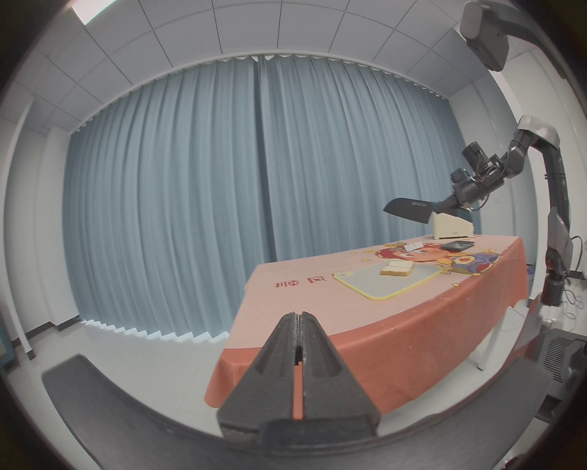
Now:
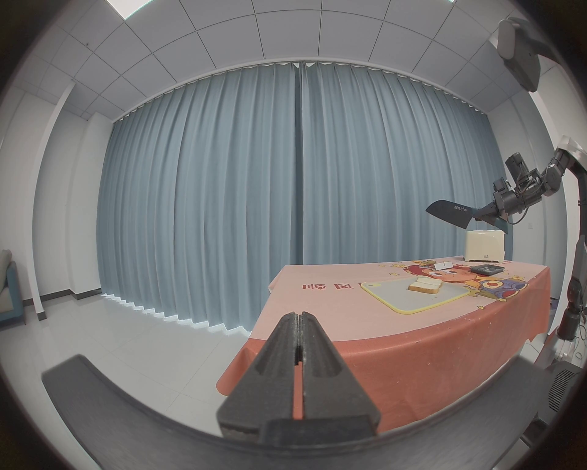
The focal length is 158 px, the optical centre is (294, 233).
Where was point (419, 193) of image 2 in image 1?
[383, 180]
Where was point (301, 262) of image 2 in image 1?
[275, 259]
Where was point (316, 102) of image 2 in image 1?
[276, 96]
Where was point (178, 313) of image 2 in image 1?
[159, 329]
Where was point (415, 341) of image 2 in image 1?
[392, 327]
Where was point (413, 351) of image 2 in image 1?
[391, 338]
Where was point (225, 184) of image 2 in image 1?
[188, 187]
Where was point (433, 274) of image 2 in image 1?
[405, 255]
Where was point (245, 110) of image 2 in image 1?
[203, 109]
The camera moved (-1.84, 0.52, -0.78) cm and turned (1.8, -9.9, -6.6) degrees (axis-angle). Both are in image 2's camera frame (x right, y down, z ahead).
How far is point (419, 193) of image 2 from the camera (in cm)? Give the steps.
Match in image 1: (383, 180)
Lens distortion: too large to triangulate
Depth by eye: about 115.6 cm
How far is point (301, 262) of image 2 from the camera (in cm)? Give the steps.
Match in image 1: (275, 259)
Lens distortion: small
Corrected for the turn = (275, 259) rotated by (-1.8, 9.9, 6.6) degrees = (299, 263)
Parallax in x = 299 - 301 = -2 px, too small to triangulate
Depth by eye: about 121.4 cm
